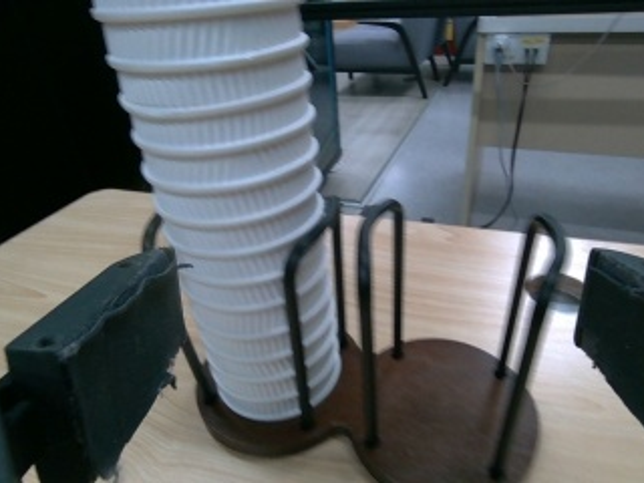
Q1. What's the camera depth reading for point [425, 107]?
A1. 2.92m

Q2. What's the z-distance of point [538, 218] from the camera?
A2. 0.20m

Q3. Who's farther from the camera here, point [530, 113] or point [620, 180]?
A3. Point [620, 180]

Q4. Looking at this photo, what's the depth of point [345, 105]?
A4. 3.10m

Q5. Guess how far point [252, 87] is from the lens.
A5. 0.16m

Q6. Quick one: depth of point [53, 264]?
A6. 0.44m

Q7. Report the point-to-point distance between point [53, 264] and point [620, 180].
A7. 2.11m

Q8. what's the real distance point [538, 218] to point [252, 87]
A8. 0.14m

